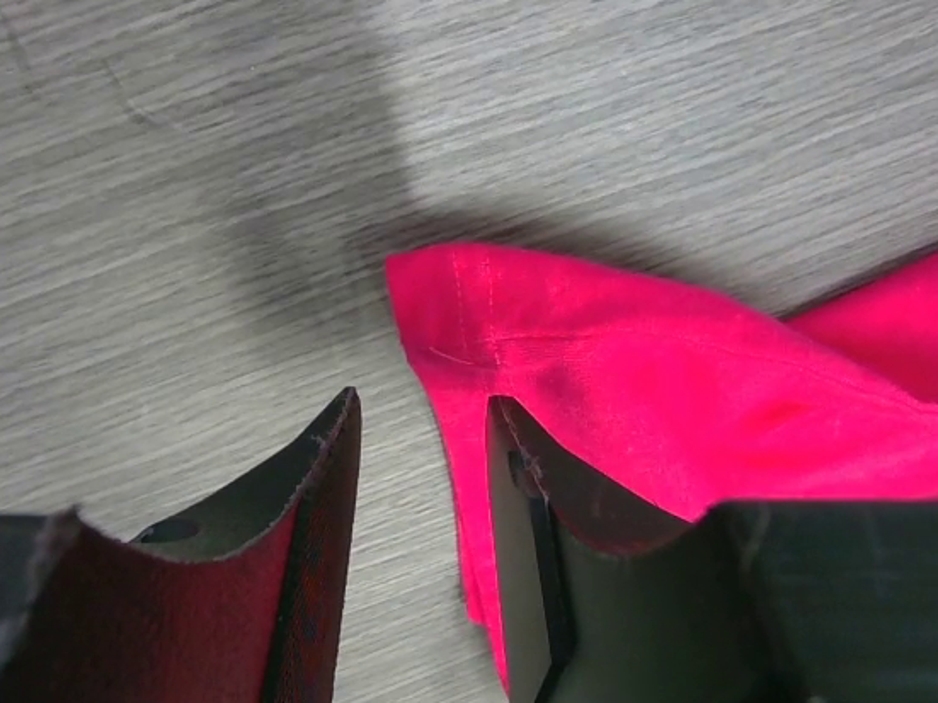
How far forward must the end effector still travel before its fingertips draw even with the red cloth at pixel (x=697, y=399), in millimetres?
21 mm

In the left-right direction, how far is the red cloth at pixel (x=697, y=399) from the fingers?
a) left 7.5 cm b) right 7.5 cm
b)

